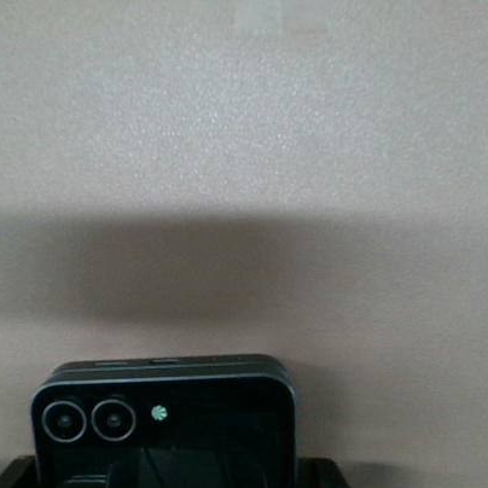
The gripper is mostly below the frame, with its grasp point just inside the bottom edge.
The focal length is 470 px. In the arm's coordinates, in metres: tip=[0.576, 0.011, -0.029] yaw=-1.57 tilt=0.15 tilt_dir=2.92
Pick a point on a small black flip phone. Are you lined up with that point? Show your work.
Small black flip phone: pixel (167, 484)
Where the gripper would land: (173, 472)
Offset right in the picture ≈ 0.002 m
Offset up in the picture ≈ 0.017 m (measured in the arm's xy plane; from this camera angle, the point appears below the landing spot)
Picture right, in the arm's axes = (cos(yaw), sin(yaw)) = (cos(-1.57), sin(-1.57)) = (0.001, -1.000)
Picture up, in the arm's axes = (-sin(yaw), cos(yaw)) = (1.000, 0.001)
Move = offset right * picture right + offset up * picture up = 0.002 * (0.001, -1.000) + 0.017 * (1.000, 0.001) = (0.017, -0.002) m
Target = tip + move = (0.576, 0.011) + (0.017, -0.002) = (0.593, 0.009) m
Length of the move = sqrt(0.017^2 + (-0.002)^2) = 0.017 m
Lined up (within 0.02 m)? 0.017 < 0.02, so yes
